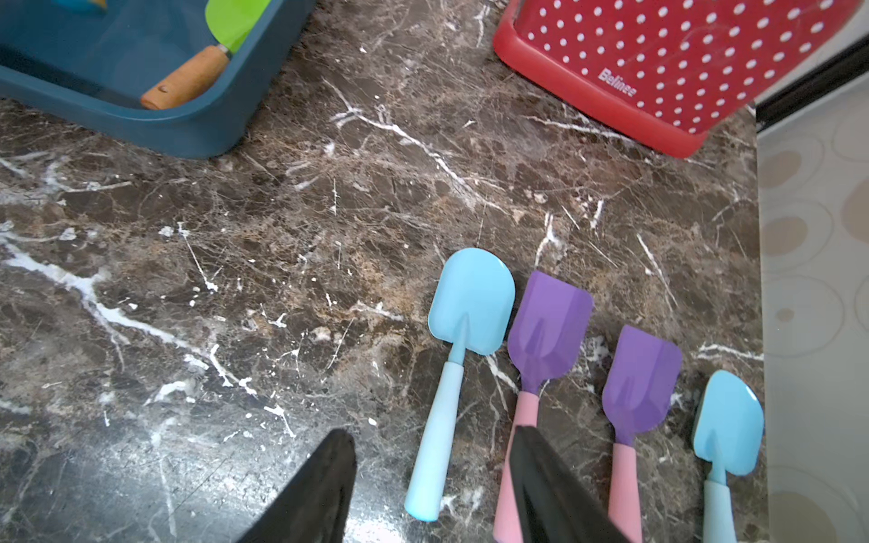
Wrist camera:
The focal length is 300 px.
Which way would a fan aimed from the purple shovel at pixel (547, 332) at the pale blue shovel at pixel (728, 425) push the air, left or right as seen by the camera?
right
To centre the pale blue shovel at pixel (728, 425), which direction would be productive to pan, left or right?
right
